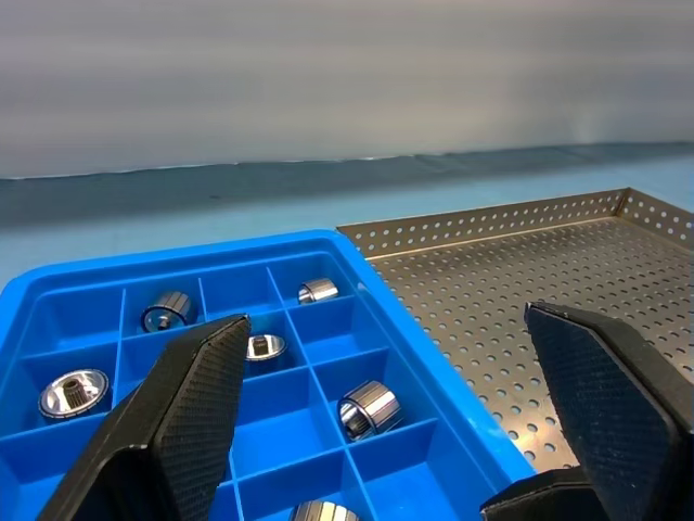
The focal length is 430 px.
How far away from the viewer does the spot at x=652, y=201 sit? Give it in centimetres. 51 centimetres
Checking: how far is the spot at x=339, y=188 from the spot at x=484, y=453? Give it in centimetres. 44 centimetres
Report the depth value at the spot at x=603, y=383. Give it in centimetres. 7 centimetres
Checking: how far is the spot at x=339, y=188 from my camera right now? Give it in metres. 0.58 metres
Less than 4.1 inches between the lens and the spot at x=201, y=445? yes
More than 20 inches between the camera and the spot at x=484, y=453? no
